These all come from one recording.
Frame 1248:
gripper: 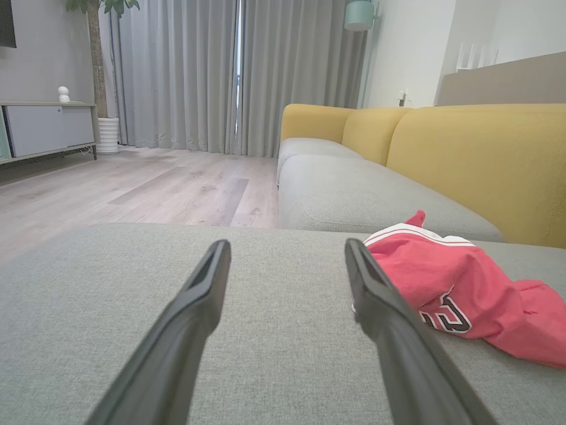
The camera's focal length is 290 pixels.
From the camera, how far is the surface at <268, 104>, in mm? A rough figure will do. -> 3587 mm.
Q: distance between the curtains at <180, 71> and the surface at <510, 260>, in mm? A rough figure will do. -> 3833 mm.
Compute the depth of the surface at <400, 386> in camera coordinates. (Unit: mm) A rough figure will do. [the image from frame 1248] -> 61 mm.
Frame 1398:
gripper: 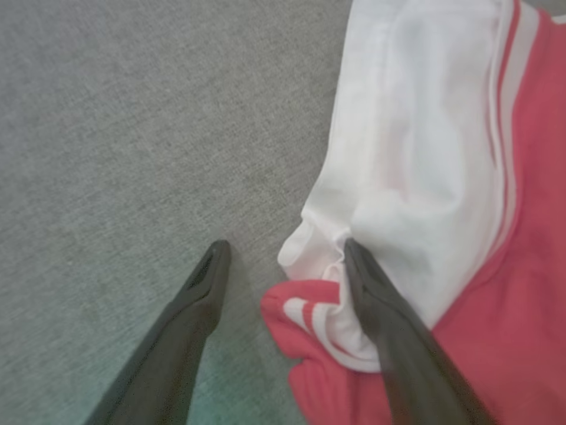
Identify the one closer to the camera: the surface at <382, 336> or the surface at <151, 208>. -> The surface at <382, 336>.
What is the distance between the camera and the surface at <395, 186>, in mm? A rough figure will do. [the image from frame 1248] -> 964 mm.
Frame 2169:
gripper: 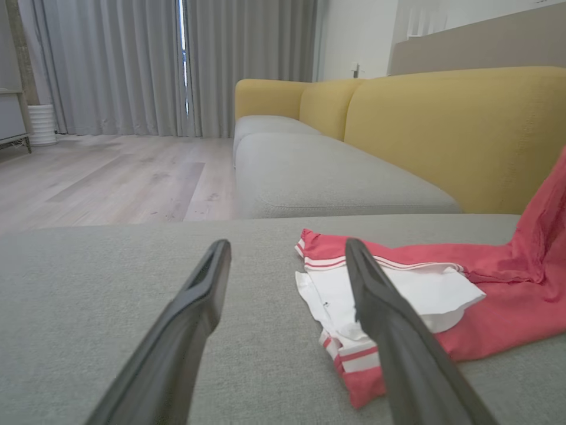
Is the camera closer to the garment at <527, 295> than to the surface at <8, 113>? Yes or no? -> Yes.
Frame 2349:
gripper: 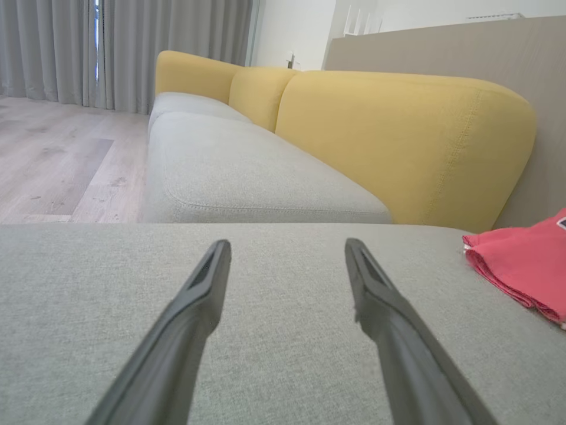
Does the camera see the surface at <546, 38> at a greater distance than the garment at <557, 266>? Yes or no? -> Yes.
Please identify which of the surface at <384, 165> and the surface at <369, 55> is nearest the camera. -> The surface at <384, 165>.
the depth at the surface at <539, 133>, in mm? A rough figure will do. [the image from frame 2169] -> 628 mm.
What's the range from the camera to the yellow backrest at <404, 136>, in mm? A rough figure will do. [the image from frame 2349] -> 757 mm.
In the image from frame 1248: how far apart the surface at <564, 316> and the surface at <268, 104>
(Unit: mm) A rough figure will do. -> 3643 mm.
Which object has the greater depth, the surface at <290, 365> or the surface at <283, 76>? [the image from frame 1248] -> The surface at <283, 76>.
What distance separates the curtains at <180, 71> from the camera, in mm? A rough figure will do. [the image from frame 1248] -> 3462 mm.
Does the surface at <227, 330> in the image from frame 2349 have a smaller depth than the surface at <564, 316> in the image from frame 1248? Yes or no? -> Yes.
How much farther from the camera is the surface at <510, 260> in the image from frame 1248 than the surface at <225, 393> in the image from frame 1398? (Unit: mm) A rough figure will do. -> 351 mm.
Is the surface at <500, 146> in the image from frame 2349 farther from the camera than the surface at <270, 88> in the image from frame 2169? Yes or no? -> No.
